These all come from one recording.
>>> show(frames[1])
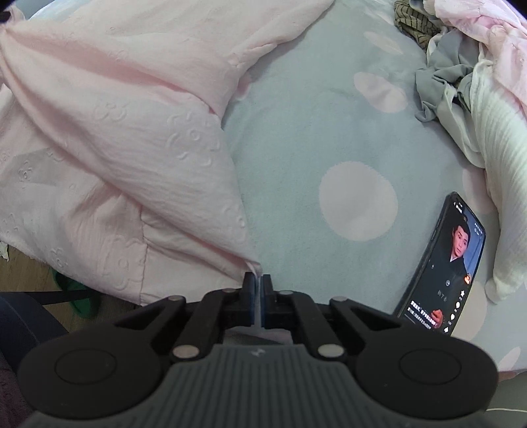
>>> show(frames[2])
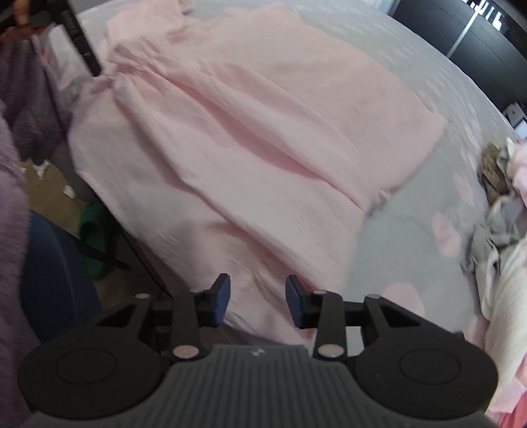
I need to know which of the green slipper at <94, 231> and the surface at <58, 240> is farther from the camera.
green slipper at <94, 231>

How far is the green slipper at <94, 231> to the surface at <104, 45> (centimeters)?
49.1

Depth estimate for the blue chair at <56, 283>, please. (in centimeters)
19.2

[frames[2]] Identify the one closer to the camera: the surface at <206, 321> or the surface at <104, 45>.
surface at <206, 321>

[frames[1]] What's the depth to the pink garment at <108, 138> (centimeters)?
11.6

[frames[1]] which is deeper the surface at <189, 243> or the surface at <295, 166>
surface at <295, 166>

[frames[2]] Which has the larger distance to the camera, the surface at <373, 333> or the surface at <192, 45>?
surface at <192, 45>

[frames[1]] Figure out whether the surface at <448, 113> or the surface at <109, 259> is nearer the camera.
surface at <109, 259>

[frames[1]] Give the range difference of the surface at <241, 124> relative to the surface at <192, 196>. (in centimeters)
6.3

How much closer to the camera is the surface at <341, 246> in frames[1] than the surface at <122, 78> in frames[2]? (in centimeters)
6.4

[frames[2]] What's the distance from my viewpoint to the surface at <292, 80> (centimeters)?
30.5

